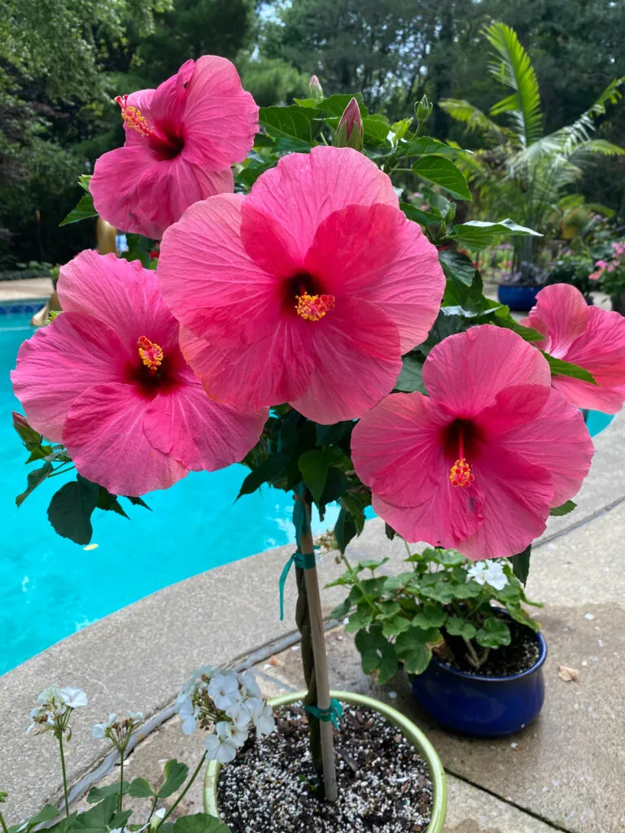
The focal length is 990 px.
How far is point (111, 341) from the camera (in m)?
0.712
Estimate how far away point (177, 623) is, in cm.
168.5
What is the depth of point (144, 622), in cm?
168.7
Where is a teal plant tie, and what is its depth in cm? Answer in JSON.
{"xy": [300, 563], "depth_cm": 101.4}
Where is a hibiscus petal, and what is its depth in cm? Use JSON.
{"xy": [316, 189], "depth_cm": 65.9}
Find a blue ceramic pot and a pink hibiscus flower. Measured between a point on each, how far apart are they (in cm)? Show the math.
Blue ceramic pot: pixel (482, 698), depth ≈ 135.7 cm
Pink hibiscus flower: pixel (301, 287), depth ≈ 67.6 cm
Gap in the image plane ≈ 53.3 cm
Depth gap = 135.7 − 67.6 = 68.1 cm
Distance = √(gap in the image plane² + depth gap²) = √(53.3² + 68.1²) = 86.5 cm
